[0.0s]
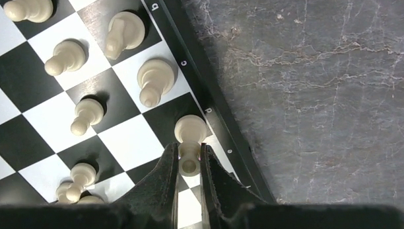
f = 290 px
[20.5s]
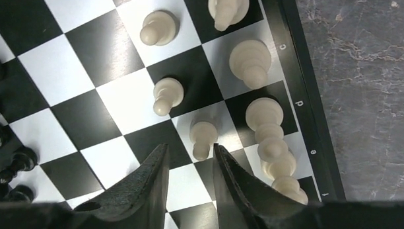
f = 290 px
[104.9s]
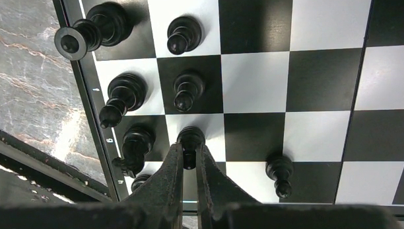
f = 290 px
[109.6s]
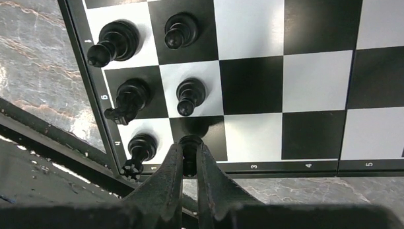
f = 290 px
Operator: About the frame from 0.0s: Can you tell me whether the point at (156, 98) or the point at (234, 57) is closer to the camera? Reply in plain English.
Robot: I'd say the point at (156, 98).
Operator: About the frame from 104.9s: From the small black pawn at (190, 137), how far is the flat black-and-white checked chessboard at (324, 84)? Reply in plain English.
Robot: I'd say 7.3 cm.
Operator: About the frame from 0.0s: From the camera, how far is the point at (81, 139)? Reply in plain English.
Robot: 17.3 cm or so.
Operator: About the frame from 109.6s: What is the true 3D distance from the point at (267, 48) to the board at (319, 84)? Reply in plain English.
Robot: About 3.3 cm, straight-line.
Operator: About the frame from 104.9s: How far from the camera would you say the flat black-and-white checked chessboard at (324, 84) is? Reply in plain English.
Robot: Somewhere near 13.8 cm.
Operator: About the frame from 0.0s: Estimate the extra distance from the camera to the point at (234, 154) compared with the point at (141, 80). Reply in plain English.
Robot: 3.1 cm.
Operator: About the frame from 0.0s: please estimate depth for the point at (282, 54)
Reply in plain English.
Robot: Around 17.0 cm.
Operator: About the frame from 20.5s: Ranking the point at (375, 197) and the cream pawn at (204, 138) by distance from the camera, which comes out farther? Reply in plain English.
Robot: Farther: the point at (375, 197)
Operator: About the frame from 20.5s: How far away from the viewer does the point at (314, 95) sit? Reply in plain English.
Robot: Somewhere near 14.8 cm.
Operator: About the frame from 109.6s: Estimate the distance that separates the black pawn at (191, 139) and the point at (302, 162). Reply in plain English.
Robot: Estimated: 6.7 cm.
